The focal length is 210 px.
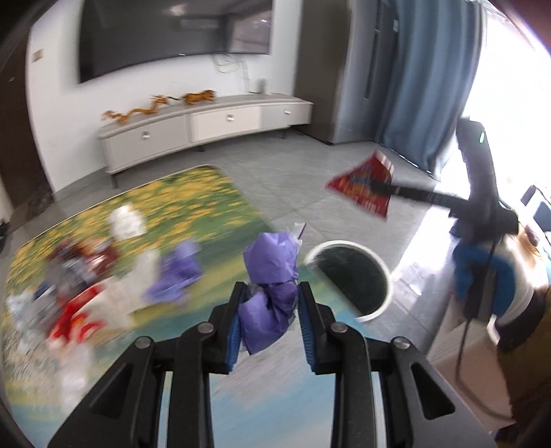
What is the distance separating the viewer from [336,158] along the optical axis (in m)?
1.68

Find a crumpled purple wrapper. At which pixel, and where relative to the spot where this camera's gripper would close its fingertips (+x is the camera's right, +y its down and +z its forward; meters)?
(272, 275), offset (0.000, -0.012, -0.021)

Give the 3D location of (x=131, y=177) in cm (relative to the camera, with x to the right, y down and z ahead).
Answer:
(-104.4, -40.4, 127.2)

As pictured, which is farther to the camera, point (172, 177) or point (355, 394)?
point (172, 177)

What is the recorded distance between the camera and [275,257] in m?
0.11

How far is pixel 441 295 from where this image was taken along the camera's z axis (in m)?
0.76

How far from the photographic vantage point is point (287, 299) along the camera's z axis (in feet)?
0.35

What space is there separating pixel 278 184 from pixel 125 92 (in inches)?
51.96

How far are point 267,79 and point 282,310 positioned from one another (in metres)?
2.15

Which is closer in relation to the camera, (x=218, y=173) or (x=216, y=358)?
(x=216, y=358)

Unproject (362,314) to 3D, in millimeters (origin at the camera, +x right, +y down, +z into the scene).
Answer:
(270, 248, 562)

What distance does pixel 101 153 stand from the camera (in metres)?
1.14

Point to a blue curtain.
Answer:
[430,79]

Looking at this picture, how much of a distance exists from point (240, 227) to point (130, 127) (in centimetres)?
127.4

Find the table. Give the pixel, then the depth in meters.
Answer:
[207,206], 0.344 meters

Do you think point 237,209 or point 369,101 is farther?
point 369,101

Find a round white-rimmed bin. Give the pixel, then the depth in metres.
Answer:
(348, 277), 0.636 metres

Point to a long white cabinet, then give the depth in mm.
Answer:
(207, 127), 1360 mm

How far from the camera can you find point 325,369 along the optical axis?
2.55 inches

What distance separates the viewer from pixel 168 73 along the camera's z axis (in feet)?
3.58

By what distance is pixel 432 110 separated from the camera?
1.40 metres

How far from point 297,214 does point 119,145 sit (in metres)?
1.21
